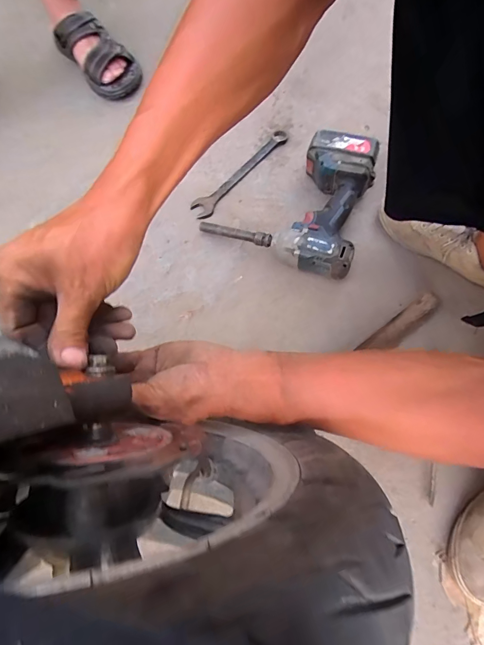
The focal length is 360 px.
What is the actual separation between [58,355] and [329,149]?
1.765 feet

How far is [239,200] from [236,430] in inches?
18.04

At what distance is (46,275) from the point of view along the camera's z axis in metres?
0.242

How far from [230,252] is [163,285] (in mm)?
128

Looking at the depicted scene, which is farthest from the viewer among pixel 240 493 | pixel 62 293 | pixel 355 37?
pixel 355 37

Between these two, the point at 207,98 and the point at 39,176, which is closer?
the point at 207,98

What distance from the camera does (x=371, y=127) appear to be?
69.0 cm

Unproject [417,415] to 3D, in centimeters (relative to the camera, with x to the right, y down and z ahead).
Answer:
(13.7, 7.2, 28.2)

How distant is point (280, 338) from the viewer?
559mm

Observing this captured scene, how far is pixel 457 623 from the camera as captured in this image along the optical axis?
0.436 metres

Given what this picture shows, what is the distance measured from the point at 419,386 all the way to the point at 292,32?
0.969ft

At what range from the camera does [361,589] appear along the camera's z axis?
0.435 ft

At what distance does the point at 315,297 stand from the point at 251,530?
44.8 cm

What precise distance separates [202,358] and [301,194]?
45.0 centimetres

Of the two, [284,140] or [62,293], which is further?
[284,140]

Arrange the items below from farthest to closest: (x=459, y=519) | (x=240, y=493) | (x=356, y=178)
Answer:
(x=356, y=178) > (x=459, y=519) > (x=240, y=493)

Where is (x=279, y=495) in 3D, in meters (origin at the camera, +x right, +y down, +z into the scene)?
(0.021, 0.095, 0.203)

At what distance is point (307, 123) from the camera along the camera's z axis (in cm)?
72.1

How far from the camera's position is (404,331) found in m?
0.528

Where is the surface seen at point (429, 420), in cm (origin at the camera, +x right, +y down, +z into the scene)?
(14.5, 7.5, 28.0)

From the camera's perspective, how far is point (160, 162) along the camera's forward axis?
0.257 meters

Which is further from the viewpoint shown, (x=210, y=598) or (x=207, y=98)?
(x=207, y=98)

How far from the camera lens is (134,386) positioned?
1.013 ft
